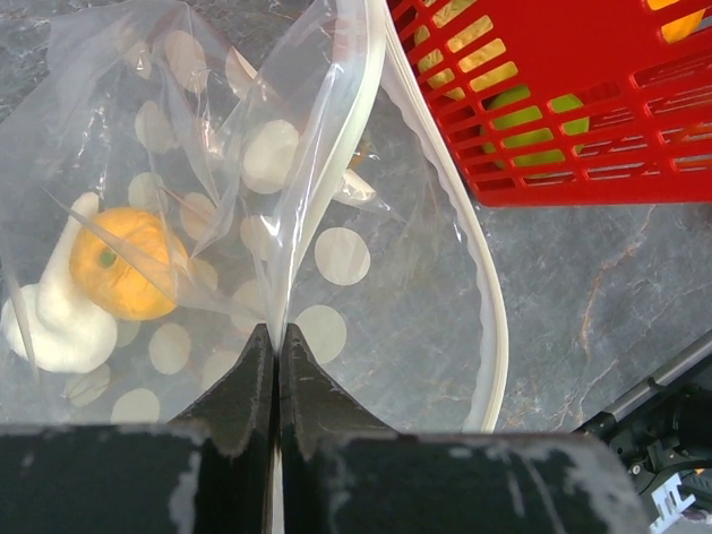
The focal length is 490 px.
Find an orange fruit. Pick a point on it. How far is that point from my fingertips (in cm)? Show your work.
Where the fingertips would meet: pixel (277, 334), depth ≈ 14.9 cm
Orange fruit: pixel (114, 282), depth ≈ 27.3 cm
Forward = object depth − fingertip depth = 27.3 − 14.9 = 12.4 cm
Right of the fingertips ≈ -9.3 cm
Down from the fingertips ≈ -1.3 cm
Distance = √(forward² + right² + down²) = √(12.4² + (-9.3)² + (-1.3)²) = 15.6 cm
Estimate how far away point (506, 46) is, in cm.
27.4
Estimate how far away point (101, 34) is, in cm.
31.2
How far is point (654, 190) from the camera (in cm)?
24.6
